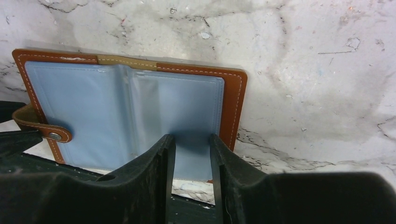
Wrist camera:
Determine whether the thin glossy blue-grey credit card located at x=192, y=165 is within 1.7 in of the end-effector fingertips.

Yes.

